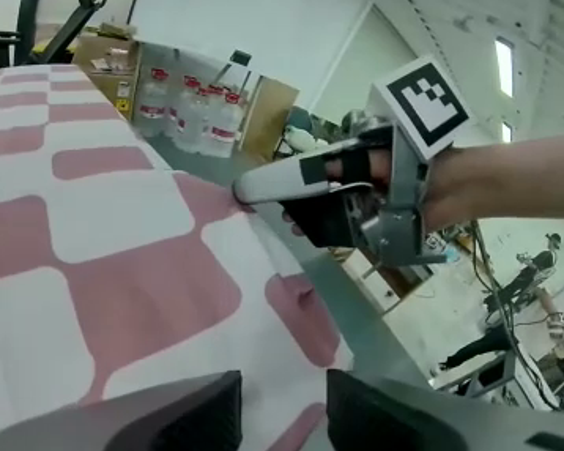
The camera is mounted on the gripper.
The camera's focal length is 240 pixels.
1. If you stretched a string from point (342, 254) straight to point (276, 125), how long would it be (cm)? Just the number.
204
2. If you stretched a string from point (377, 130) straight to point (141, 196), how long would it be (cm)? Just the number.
18
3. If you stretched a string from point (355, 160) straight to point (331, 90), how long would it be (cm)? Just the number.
378
